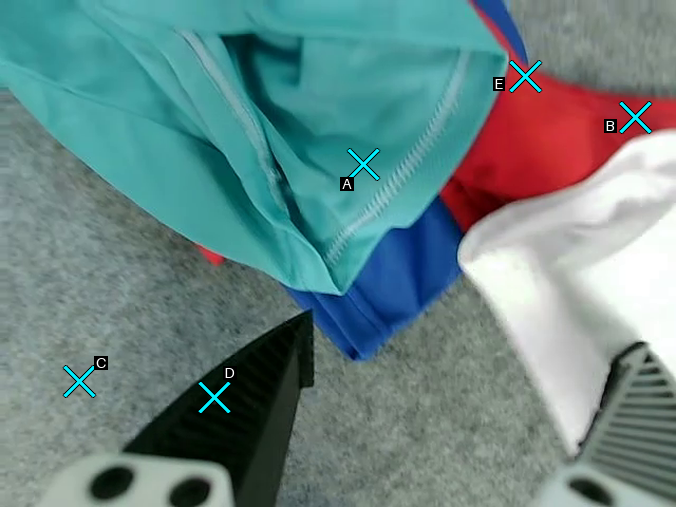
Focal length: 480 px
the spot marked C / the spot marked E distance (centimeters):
21.8
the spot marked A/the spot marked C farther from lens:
spot marked C
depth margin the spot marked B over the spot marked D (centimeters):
10.9
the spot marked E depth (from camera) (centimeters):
18.0
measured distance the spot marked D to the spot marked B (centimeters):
20.6
